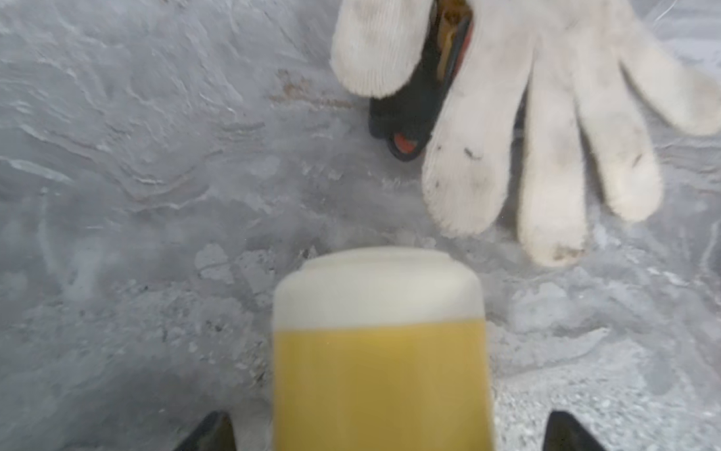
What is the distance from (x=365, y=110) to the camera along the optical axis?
0.177 metres

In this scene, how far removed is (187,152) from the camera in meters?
0.174

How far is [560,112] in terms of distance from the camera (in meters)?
0.148

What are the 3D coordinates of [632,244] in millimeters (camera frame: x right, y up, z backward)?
(106, -7, -166)

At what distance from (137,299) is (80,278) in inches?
0.86

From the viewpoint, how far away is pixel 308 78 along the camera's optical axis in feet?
0.588

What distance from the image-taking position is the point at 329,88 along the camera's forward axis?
17.8cm

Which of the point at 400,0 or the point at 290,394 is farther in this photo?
the point at 400,0

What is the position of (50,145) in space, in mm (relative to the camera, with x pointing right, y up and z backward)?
(-117, 29, -175)

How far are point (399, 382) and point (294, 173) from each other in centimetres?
10.9

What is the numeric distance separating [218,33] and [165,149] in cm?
5.1

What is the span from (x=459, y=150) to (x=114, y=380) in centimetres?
13.7

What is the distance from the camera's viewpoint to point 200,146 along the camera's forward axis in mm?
175

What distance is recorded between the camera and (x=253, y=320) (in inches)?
6.44

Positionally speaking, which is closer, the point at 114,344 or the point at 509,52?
the point at 509,52

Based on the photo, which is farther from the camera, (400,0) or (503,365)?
(503,365)

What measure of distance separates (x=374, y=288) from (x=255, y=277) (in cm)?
9.5

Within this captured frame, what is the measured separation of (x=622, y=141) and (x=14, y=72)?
0.786 feet

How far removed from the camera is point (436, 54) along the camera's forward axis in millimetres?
144

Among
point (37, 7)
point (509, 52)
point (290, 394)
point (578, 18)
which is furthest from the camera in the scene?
point (37, 7)

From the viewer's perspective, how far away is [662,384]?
15.7 cm

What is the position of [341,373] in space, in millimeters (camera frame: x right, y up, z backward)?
(-3, -24, -80)

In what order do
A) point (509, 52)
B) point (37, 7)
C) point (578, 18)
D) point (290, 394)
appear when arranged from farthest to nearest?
point (37, 7)
point (578, 18)
point (509, 52)
point (290, 394)
